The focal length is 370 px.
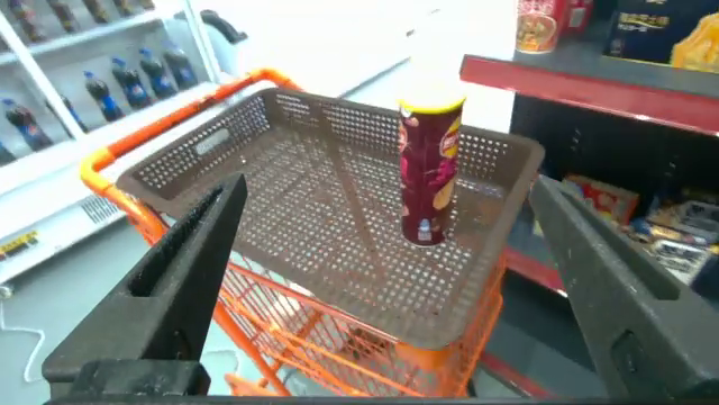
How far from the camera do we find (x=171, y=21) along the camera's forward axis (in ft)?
5.096

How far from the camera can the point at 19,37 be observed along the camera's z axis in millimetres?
1283

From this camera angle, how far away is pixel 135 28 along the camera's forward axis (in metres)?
1.493

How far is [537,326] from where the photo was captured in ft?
3.457

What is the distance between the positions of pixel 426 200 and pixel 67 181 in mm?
1461

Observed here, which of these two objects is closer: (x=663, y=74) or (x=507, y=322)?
(x=663, y=74)

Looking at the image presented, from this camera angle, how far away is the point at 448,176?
42.4 centimetres

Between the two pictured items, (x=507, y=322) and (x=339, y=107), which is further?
(x=507, y=322)

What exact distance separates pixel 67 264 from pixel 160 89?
790 millimetres

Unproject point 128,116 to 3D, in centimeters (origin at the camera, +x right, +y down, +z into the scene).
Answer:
(-94.3, -36.9, 150.9)

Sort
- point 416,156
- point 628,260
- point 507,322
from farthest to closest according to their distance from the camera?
point 507,322 → point 416,156 → point 628,260

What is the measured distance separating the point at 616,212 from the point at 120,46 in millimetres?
1775

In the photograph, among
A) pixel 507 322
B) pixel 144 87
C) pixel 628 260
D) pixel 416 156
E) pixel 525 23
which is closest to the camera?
pixel 628 260

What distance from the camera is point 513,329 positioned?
1063 millimetres

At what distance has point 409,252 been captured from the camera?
50.6 centimetres

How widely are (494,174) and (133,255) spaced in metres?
1.395

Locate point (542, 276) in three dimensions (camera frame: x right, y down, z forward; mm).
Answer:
(388, 147, 783)

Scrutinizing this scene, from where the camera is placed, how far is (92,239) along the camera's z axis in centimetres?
151.3

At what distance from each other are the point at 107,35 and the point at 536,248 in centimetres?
169.5

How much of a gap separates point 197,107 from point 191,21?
114.0cm

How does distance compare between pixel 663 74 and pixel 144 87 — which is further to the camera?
pixel 144 87

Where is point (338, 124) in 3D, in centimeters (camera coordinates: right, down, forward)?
(-3.7, -15.2, 68.7)

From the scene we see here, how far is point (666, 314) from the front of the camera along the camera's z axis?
7.4 cm
